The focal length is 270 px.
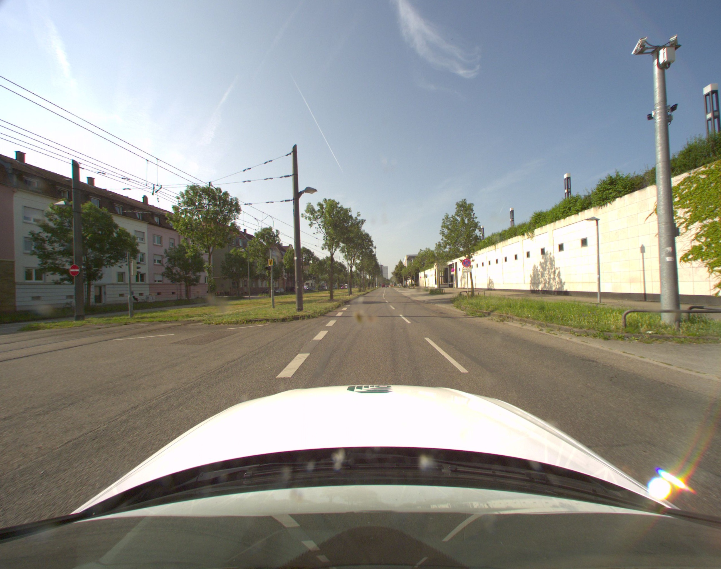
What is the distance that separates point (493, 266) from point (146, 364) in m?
35.5

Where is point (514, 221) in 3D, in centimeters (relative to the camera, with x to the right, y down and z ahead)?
(1722, -704, 3127)

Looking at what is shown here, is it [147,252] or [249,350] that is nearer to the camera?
[249,350]

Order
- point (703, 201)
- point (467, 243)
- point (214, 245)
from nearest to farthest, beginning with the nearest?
point (703, 201)
point (467, 243)
point (214, 245)

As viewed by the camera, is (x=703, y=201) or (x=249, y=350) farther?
(x=703, y=201)

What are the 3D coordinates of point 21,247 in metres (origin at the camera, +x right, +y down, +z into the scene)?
(-34.71, -3.56, 27.20)

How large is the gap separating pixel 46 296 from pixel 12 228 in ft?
23.5

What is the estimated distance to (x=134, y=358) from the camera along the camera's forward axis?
605 cm

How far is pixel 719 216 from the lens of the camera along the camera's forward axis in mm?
10774

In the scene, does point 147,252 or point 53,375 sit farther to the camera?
point 147,252

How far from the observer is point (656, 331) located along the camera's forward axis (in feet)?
21.8

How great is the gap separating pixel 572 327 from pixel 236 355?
9.23 metres

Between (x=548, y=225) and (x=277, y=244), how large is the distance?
104 feet

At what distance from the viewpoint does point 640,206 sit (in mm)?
14165

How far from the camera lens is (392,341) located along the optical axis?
24.4 feet

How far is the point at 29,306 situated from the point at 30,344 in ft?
103

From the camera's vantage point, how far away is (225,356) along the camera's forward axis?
6.15m

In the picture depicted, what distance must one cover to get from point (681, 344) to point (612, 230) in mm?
13414

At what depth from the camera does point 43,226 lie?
29.1 meters

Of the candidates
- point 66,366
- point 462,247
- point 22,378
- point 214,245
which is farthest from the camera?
point 214,245

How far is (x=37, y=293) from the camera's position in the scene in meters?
28.3

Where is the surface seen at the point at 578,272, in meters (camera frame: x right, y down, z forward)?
(15.01, -0.74, 19.05)

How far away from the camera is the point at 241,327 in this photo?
10378 mm
